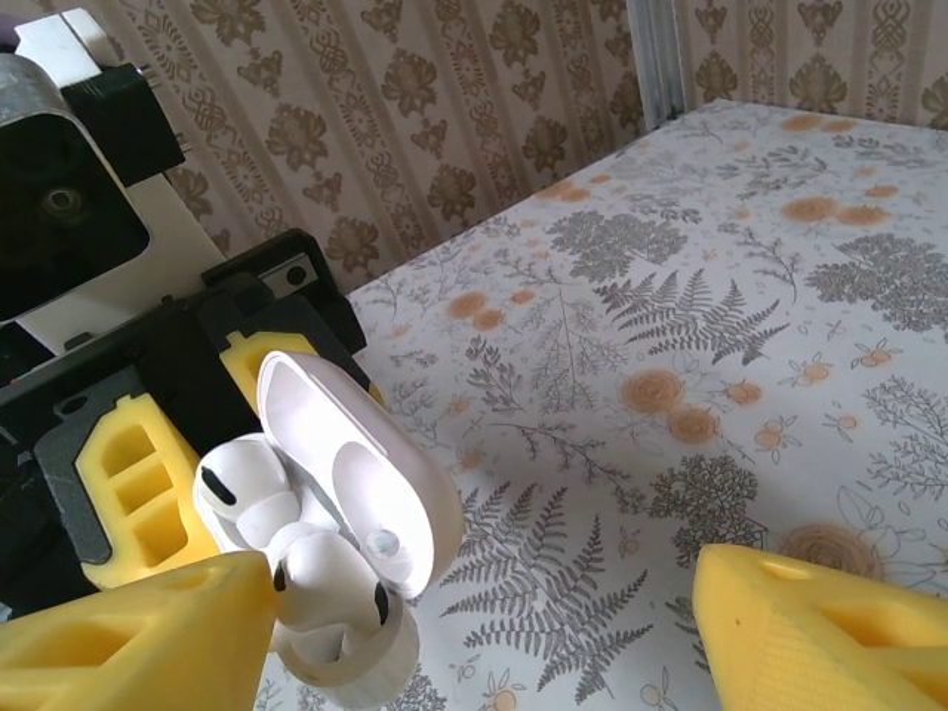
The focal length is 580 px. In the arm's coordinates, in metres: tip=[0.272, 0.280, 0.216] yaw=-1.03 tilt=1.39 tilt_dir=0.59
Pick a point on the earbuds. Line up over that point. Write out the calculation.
Earbuds: pixel (317, 578)
Going straight down, the gripper lands at: (485, 575)
Offset right in the picture ≈ -0.026 m
Offset up in the picture ≈ 0.000 m
Picture right, in the arm's axes = (cos(yaw), sin(yaw)) = (cos(-1.03), sin(-1.03)) = (0.515, -0.857)
Picture up, in the arm's axes = (-sin(yaw), cos(yaw)) = (0.857, 0.515)
Move = offset right × picture right + offset up × picture up = -0.026 × (0.515, -0.857) + 0.000 × (0.857, 0.515) = (-0.013, 0.022) m
New position = tip + move = (0.272, 0.280) + (-0.013, 0.022) = (0.259, 0.302) m
Distance to move = √((-0.013)² + 0.022²) = 0.026 m
Lined up before the move (within 0.02 m)? 0.026 ≥ 0.02, so no
